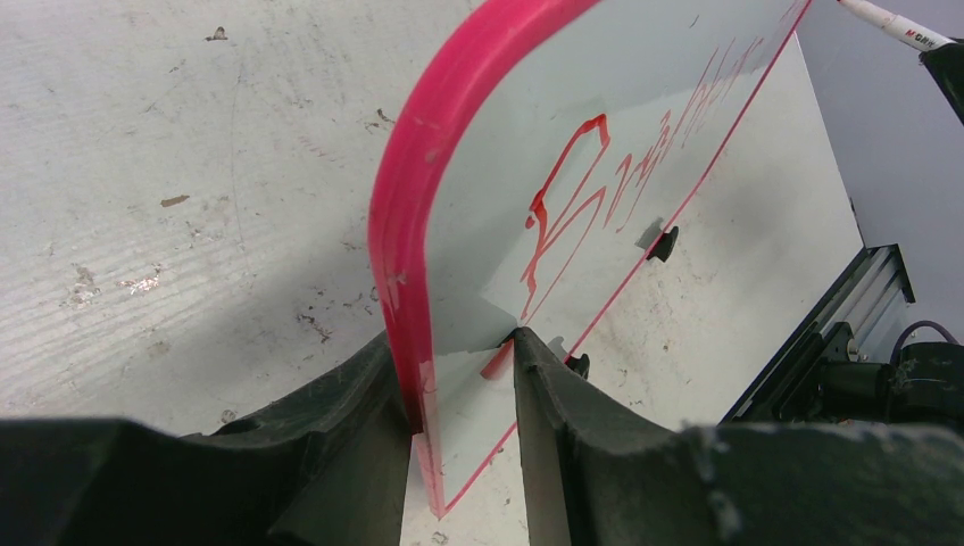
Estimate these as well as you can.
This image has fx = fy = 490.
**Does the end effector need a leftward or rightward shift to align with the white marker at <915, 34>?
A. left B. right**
B.

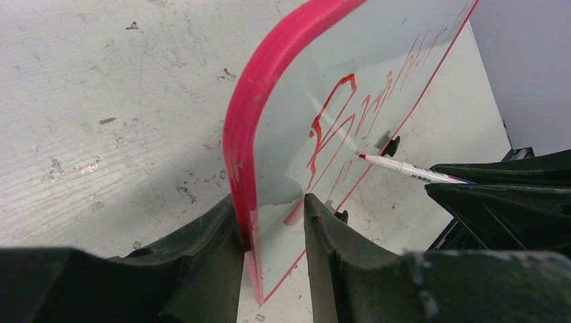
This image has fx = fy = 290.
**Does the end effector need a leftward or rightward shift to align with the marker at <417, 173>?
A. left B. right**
B.

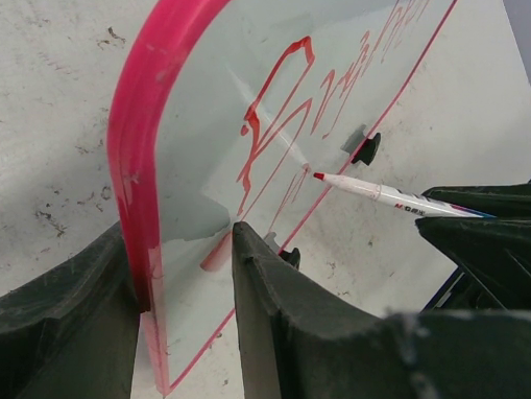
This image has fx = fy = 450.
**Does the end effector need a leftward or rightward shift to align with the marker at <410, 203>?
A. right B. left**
A.

